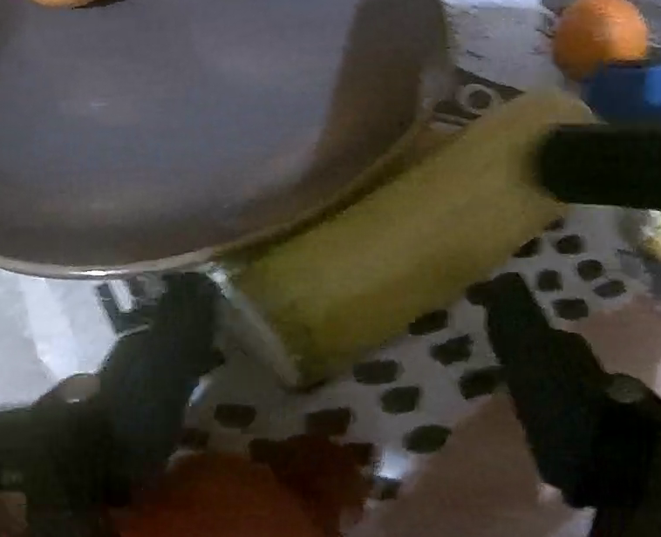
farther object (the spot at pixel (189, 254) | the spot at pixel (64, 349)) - the spot at pixel (64, 349)
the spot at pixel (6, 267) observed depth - 106mm
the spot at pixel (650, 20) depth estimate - 207mm
